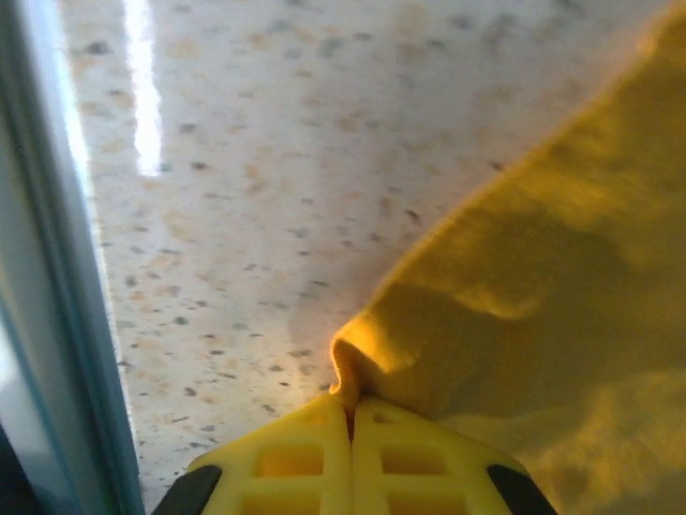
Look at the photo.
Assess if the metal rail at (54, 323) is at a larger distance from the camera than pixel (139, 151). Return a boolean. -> True
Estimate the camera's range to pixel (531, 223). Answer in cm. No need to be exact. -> Roughly 7 cm.
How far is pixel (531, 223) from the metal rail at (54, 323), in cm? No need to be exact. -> Looks like 9 cm.
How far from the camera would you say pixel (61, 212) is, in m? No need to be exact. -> Approximately 0.07 m.
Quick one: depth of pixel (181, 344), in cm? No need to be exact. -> Maybe 8 cm.
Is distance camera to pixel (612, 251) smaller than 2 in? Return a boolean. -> False
